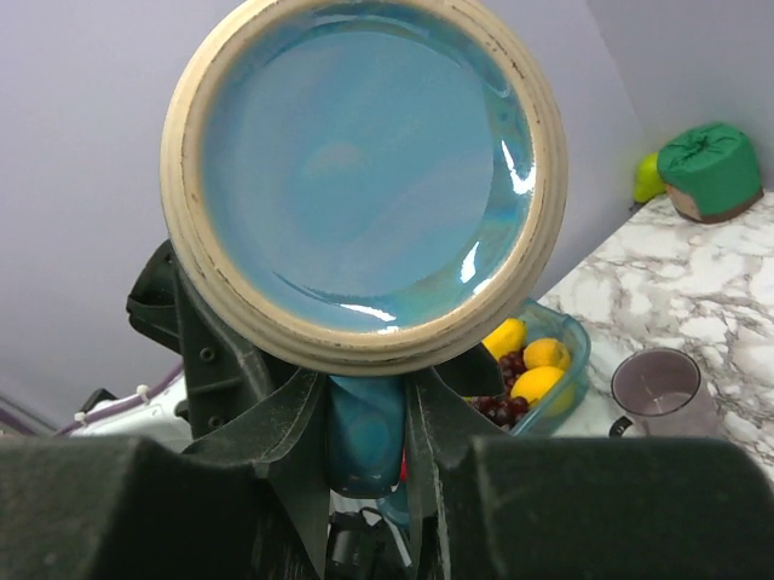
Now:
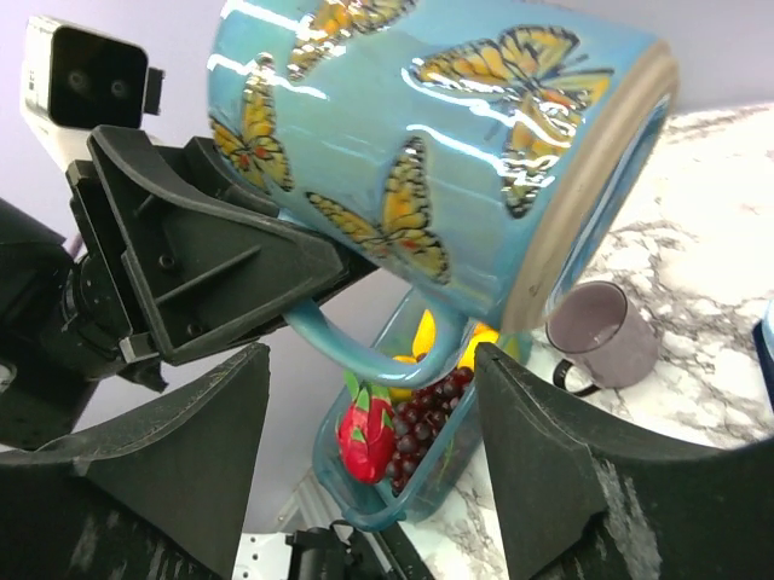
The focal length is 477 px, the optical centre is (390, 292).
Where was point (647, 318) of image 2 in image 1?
[713, 393]
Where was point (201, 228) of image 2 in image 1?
hidden
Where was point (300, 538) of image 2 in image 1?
[338, 518]
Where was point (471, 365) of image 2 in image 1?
[526, 396]
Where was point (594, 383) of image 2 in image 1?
hidden
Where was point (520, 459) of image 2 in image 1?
on the gripper
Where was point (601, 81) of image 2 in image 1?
out of view
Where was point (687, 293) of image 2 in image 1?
[760, 379]
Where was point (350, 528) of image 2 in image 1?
[378, 517]
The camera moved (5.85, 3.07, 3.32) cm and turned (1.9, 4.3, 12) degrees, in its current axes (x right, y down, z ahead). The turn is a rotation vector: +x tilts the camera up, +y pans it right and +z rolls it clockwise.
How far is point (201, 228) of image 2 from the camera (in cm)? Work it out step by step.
Match in image 1: hidden, so can't triangulate
Estimated depth ≈ 18.6 cm
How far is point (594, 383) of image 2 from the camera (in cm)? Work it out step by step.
Match in image 1: hidden, so can't triangulate
Estimated depth ≈ 53.0 cm
